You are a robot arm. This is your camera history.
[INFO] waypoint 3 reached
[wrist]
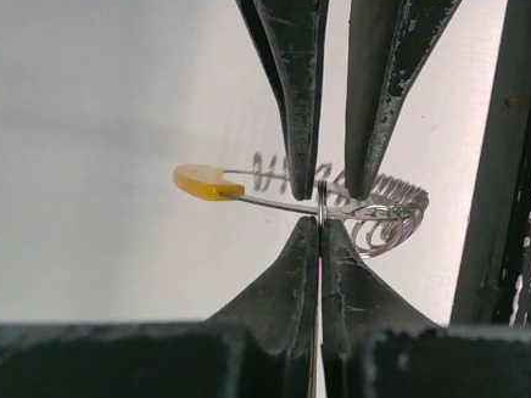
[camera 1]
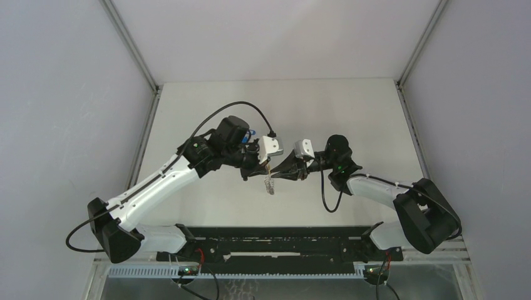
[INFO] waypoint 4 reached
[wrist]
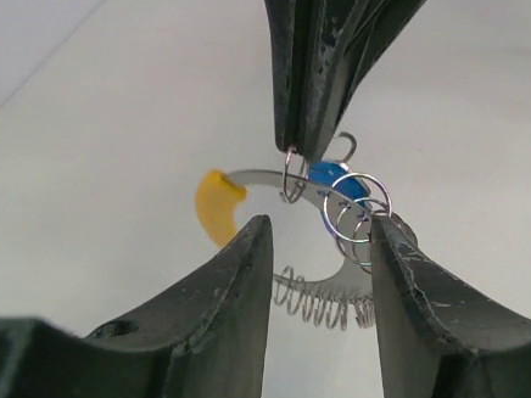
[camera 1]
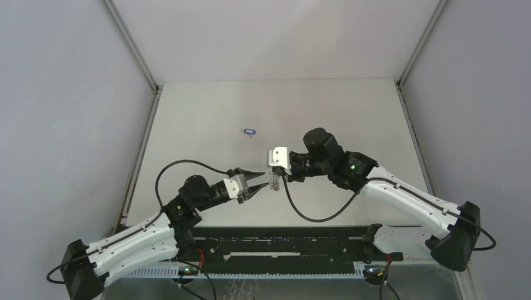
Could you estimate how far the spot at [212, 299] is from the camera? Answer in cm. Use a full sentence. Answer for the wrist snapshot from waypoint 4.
The distance between the lens and the spot at [212, 299] is 9 centimetres.
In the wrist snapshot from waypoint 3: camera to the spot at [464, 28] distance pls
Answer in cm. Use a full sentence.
The scene depth at the spot at [464, 28] is 34 centimetres.
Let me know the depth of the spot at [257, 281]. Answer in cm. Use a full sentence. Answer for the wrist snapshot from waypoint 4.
The spot at [257, 281] is at a depth of 11 centimetres.
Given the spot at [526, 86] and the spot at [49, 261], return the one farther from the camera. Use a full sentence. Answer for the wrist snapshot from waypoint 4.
For the spot at [526, 86] versus the spot at [49, 261], the deeper object is the spot at [49, 261].
